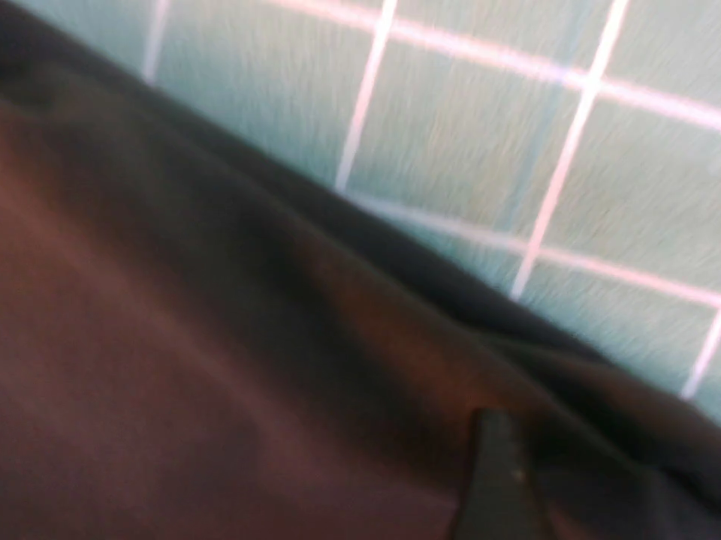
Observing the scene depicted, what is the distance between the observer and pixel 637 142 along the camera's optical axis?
137 mm

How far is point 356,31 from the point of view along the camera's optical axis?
0.138m

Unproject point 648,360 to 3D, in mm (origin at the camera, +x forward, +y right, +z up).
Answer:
(147, 63, -20)

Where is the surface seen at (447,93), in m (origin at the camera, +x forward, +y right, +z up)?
(0.139, 0.018, 0.036)

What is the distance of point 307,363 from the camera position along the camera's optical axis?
139 mm

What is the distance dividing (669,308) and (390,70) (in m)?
0.078

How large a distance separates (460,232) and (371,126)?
0.029 meters

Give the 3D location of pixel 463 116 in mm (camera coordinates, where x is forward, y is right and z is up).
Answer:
(139, 21, 31)

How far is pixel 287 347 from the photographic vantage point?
139 mm

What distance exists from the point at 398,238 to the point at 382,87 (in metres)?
0.031

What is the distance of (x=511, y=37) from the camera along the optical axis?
0.135 meters

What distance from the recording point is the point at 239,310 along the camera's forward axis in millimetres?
139

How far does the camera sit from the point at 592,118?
0.137 m

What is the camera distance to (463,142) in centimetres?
14.1

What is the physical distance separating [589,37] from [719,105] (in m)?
0.029

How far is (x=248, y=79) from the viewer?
0.142 meters

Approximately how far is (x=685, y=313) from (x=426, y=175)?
0.207ft
